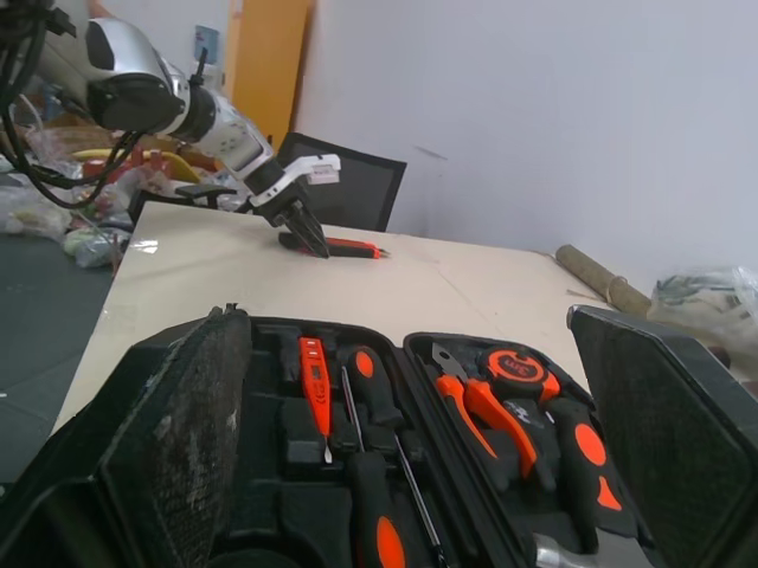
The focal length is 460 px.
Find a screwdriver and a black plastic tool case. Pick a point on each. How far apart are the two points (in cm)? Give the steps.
Screwdriver: pixel (380, 544), depth ≈ 20.5 cm
Black plastic tool case: pixel (272, 494), depth ≈ 23.1 cm
Difference in the image plane ≈ 5.5 cm
Depth difference = 23.1 - 20.5 = 2.6 cm
Total distance = sqrt(difference in the image plane^2 + depth difference^2) = sqrt(5.5^2 + 2.6^2) = 6.1 cm
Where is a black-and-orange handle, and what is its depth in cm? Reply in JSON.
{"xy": [367, 372], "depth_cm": 33.1}
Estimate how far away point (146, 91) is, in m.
0.385
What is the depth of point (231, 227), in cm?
62.1
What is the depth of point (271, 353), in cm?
35.2
